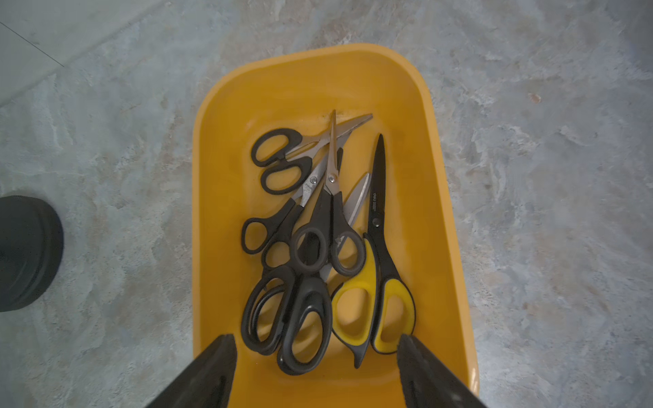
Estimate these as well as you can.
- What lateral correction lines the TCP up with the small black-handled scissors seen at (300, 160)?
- 19 millimetres to the left
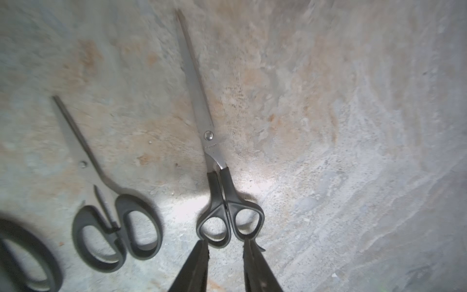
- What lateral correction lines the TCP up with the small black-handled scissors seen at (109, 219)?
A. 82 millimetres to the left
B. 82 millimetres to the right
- A
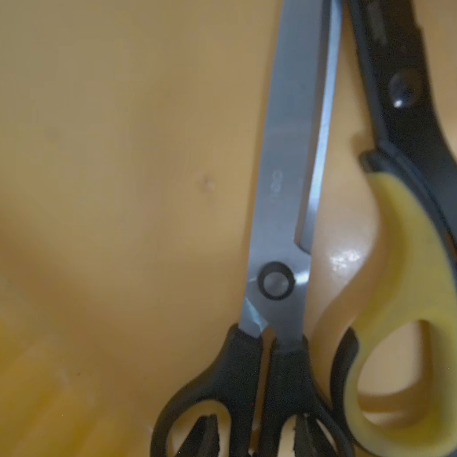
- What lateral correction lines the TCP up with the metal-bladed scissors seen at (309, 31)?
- 12 millimetres to the right
